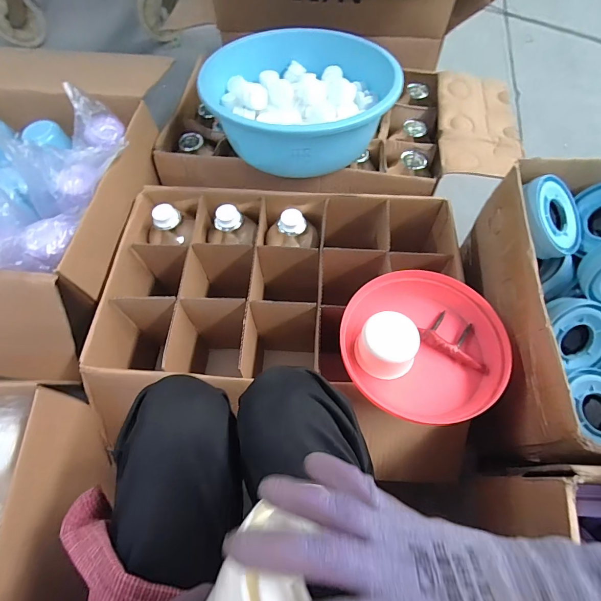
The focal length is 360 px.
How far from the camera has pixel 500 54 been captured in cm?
128.4

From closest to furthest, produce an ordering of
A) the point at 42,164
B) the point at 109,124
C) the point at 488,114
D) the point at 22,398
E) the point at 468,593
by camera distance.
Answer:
the point at 468,593, the point at 22,398, the point at 42,164, the point at 109,124, the point at 488,114

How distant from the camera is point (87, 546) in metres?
0.307

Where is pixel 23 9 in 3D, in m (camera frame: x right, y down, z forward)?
(-0.939, -0.987, 1.227)

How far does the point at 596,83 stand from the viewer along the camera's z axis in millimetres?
1193

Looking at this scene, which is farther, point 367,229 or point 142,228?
point 367,229

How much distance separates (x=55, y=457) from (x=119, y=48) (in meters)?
1.489

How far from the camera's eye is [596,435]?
0.530 meters

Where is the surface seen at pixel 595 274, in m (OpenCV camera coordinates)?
(0.454, -0.040, 0.556)

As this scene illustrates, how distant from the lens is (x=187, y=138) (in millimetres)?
781

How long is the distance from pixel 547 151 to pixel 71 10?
5.436 feet

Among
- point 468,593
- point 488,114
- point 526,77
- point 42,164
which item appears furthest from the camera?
point 526,77

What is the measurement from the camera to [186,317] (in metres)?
0.626

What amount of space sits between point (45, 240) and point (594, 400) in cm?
90.1

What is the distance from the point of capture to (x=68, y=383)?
1.813ft

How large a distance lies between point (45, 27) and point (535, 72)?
173.5cm

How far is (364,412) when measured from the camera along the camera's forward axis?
551 mm

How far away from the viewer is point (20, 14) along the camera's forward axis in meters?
1.238

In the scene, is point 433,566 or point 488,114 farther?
point 488,114

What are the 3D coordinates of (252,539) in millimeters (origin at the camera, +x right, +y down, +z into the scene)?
(-24, 120, 182)

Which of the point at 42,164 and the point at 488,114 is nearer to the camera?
the point at 42,164

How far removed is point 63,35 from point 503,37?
159.4cm

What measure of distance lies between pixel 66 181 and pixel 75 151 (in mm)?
60
